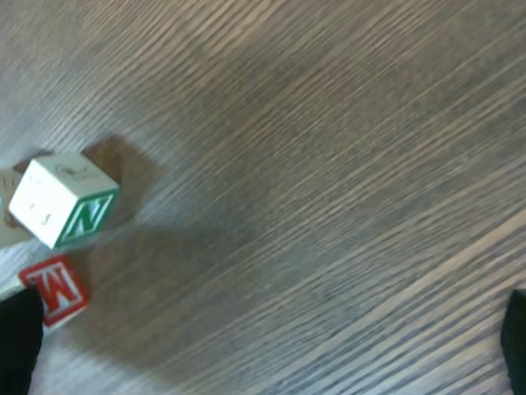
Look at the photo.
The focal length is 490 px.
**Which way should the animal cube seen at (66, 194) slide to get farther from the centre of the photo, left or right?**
left

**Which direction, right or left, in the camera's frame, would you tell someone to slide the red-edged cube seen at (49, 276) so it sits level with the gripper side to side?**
right

